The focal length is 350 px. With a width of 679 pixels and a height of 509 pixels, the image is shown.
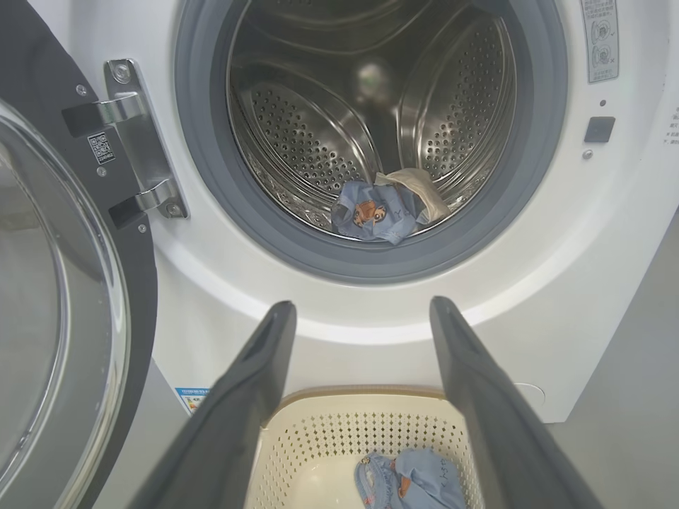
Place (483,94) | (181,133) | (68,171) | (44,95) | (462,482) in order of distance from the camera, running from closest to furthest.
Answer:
1. (68,171)
2. (44,95)
3. (181,133)
4. (462,482)
5. (483,94)

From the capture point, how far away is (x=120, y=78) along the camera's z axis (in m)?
0.286

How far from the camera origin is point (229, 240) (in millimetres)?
376

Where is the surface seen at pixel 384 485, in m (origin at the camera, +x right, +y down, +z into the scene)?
(0.060, 0.308, 0.460)

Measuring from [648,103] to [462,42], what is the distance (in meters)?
0.358

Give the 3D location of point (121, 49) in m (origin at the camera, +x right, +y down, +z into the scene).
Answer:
(-0.172, -0.162, 0.278)

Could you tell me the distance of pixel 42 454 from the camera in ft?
0.720

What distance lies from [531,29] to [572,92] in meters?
0.066

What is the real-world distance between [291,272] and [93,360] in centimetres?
20.2

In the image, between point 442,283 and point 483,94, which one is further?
point 483,94

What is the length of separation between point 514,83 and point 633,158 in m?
0.126

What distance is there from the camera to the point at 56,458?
211mm

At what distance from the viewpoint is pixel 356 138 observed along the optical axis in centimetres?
63.8

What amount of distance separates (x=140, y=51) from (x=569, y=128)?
1.193 feet

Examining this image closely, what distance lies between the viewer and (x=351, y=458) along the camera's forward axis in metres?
0.515

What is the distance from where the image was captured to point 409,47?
0.534 meters

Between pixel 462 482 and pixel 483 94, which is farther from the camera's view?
pixel 483 94

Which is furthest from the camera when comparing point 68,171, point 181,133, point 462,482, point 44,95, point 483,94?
point 483,94

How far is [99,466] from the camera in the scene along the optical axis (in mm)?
200

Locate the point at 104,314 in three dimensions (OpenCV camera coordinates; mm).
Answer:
(-133, 34, 207)

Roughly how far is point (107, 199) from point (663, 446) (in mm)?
770

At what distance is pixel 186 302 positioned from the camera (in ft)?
1.323
